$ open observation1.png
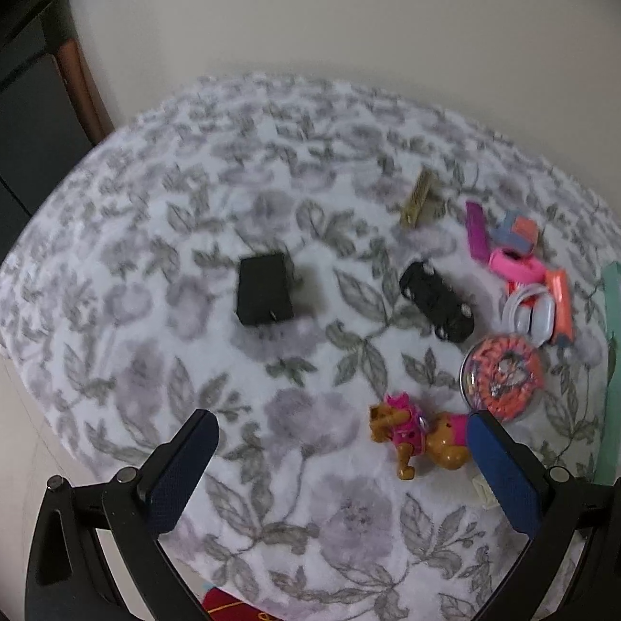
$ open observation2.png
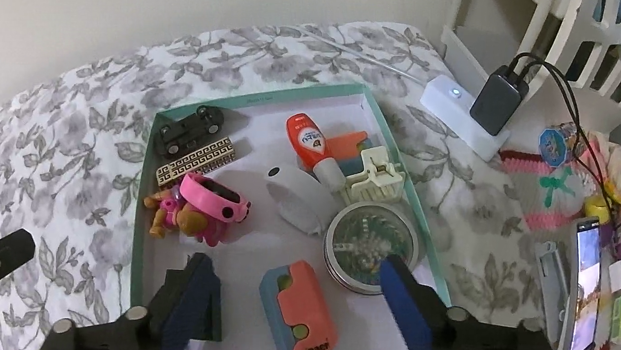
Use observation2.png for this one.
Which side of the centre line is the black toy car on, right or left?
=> left
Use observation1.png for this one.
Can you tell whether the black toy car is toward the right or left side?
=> right
